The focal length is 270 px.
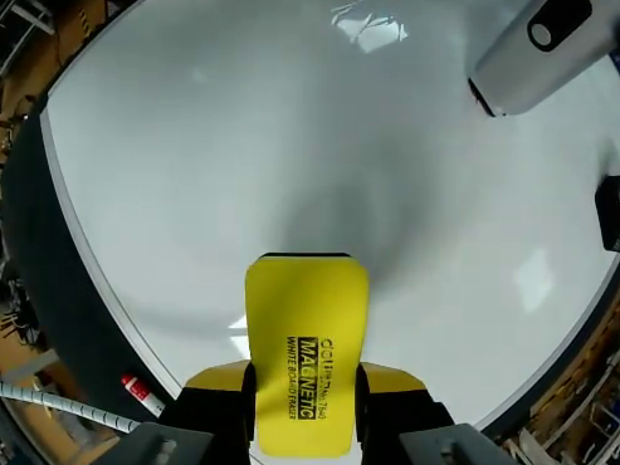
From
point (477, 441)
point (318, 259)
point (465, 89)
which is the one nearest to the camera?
point (477, 441)

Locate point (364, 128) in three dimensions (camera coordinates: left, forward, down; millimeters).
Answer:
(-36, 164, -69)

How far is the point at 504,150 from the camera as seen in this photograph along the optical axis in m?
0.162

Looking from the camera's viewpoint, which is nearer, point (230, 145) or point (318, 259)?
point (318, 259)

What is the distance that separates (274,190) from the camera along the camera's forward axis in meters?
0.166

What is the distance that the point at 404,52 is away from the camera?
0.531 ft

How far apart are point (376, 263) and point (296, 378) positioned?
0.097m

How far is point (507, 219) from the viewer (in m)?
0.163

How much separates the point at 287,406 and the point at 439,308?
0.127 metres

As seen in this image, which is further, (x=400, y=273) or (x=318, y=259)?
(x=400, y=273)

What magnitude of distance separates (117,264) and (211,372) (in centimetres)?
14.8

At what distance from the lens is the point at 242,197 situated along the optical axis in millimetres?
167

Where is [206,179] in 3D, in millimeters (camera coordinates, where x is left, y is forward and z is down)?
(69, 167, -37)

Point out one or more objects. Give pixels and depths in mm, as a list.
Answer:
- eraser (306,346): 90 mm

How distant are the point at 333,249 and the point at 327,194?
35 millimetres

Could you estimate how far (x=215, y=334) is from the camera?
0.169 m

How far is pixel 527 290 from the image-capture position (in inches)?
6.46

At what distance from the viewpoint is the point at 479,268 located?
0.165 metres
